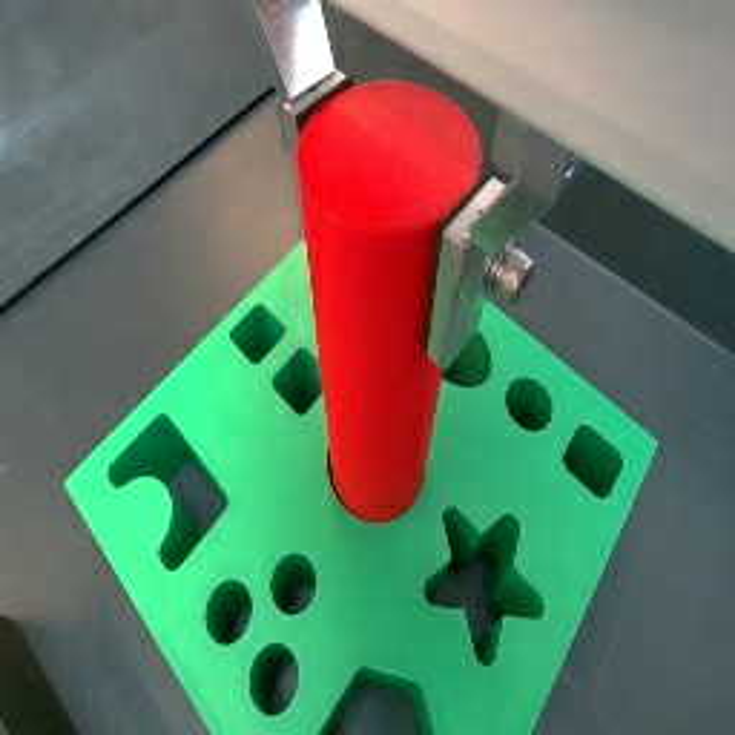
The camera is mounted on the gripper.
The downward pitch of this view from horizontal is 58°.
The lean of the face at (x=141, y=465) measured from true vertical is 6°.
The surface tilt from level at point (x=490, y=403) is 2°.
